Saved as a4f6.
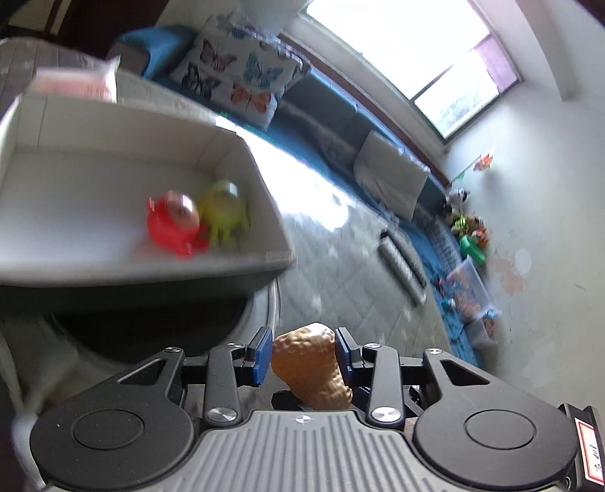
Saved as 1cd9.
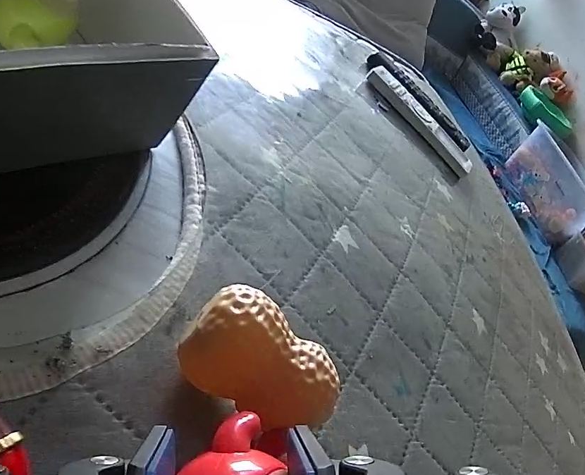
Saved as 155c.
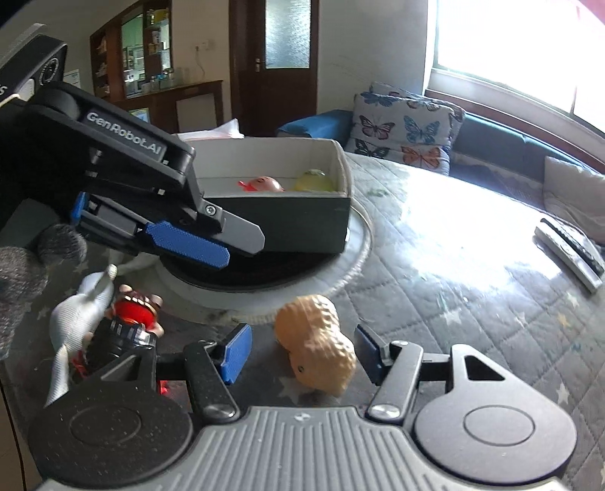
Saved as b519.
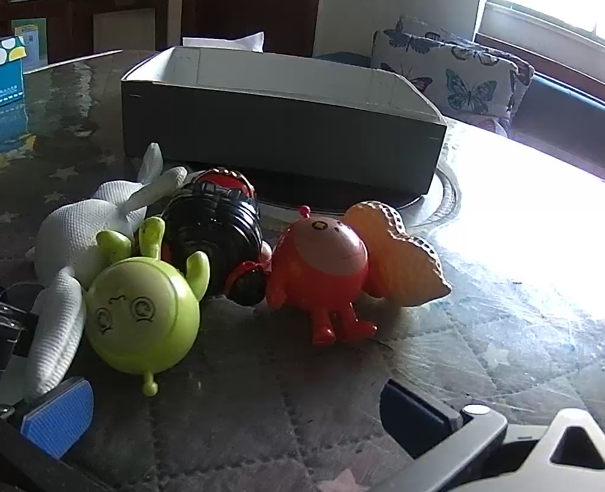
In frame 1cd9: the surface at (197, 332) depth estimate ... 17.9 centimeters
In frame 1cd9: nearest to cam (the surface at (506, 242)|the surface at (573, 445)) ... the surface at (573, 445)
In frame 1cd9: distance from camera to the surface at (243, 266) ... 26.8 centimeters
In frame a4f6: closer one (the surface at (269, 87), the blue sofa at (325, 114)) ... the surface at (269, 87)
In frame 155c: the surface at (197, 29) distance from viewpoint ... 175.1 centimeters
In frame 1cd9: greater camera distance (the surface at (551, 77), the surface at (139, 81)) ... the surface at (551, 77)
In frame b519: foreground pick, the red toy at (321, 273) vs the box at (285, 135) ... the red toy
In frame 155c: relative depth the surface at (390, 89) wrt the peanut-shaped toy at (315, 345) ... 126.2 centimeters
